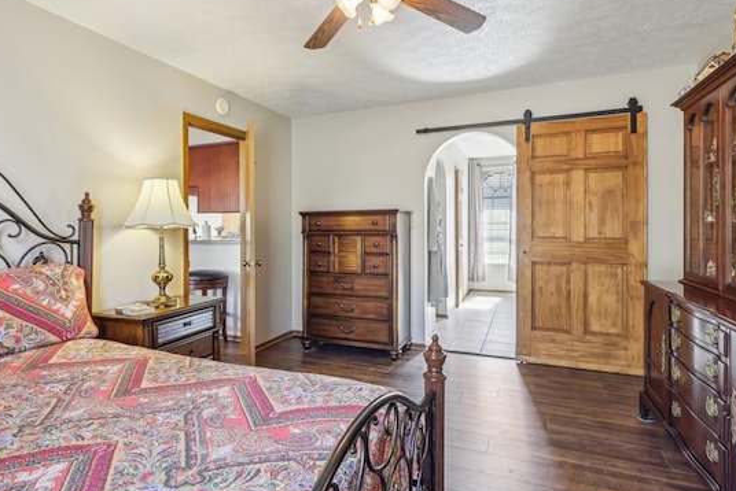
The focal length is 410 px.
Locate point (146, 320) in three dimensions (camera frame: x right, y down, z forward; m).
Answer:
(-1.24, 0.42, 2.26)

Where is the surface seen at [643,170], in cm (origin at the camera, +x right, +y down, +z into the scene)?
(227, -62, 341)

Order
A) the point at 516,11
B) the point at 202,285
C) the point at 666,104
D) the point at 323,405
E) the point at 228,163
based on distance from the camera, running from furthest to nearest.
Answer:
the point at 228,163 → the point at 202,285 → the point at 666,104 → the point at 516,11 → the point at 323,405

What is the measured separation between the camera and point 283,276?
4.53 m

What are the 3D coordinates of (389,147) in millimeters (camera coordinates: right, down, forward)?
(218, -1036, 4242)

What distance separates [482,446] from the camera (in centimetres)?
237

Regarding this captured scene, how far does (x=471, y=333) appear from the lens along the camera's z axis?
4748 millimetres

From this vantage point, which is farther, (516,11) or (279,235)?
(279,235)

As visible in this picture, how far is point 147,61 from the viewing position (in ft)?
9.34

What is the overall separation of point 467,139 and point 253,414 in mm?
5247

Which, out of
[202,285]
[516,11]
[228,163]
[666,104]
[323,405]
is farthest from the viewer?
[228,163]

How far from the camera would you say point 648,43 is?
112 inches

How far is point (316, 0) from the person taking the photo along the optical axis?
2.18 meters

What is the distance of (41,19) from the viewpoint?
219 cm

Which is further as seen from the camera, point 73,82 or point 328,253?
point 328,253

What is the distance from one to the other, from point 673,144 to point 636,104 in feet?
1.43

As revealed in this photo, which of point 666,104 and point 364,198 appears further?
point 364,198

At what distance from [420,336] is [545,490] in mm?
2276

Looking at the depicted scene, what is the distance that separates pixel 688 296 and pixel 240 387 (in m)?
2.24

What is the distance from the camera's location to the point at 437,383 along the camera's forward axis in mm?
1521

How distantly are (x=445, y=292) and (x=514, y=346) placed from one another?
59.9 inches

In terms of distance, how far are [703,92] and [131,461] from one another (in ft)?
9.77

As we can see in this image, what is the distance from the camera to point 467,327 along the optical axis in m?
5.06
